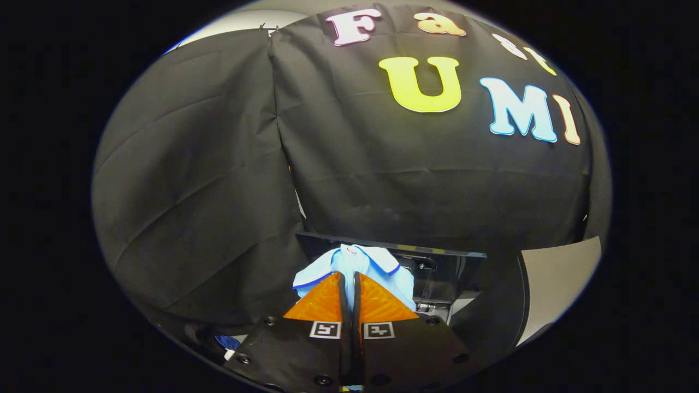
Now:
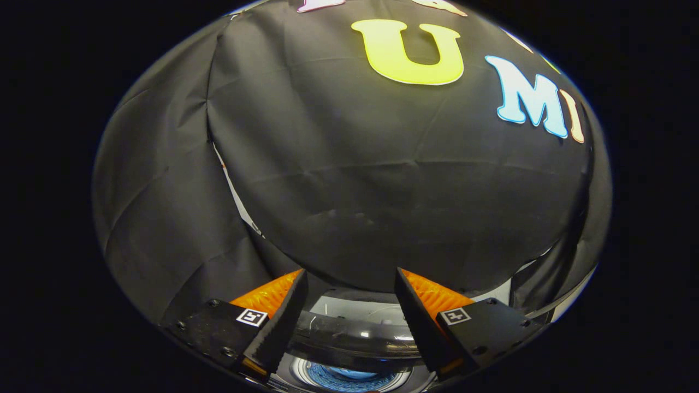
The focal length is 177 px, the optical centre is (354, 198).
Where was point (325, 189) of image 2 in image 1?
[364, 188]
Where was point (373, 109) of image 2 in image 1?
[398, 132]
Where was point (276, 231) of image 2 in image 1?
[323, 220]
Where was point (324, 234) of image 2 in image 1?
[361, 224]
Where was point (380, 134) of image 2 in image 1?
[404, 149]
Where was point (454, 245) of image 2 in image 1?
[463, 238]
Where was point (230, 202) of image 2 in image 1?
[292, 195]
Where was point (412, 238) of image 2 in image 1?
[429, 229]
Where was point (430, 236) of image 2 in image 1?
[443, 228]
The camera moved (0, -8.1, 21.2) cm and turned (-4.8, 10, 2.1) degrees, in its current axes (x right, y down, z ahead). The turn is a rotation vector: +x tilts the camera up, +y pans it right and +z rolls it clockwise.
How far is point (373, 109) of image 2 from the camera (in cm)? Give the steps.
In image 1: (398, 132)
Lens distortion: too large to triangulate
Depth by eye ≈ 42.0 cm
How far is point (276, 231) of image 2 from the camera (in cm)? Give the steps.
In image 1: (323, 220)
Lens distortion: too large to triangulate
Depth by eye ≈ 62.3 cm
